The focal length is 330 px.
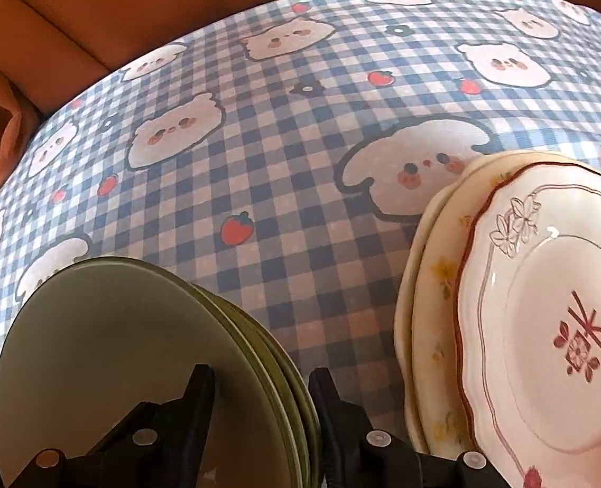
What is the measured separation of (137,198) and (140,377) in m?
0.178

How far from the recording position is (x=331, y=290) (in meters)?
0.182

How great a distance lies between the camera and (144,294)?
3.72 inches

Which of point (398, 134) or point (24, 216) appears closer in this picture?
point (398, 134)

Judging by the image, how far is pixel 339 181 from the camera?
21.1cm

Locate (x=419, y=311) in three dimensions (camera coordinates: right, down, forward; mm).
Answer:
(50, 26, 127)

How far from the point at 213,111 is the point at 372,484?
0.952 ft

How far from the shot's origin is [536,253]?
0.138 m

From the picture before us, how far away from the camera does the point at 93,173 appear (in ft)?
0.912

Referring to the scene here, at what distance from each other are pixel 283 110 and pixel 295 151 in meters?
0.049

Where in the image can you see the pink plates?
(568, 355)

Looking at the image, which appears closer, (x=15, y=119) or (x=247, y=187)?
(x=247, y=187)

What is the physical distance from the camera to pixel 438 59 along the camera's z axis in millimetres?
253

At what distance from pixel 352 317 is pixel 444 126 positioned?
0.159 metres

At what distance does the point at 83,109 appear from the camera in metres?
0.357

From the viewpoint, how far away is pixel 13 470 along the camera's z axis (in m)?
0.069

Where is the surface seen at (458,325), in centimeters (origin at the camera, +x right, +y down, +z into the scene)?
(6.1, 2.9, 11.1)

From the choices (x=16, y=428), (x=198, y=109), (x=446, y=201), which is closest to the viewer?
(x=16, y=428)
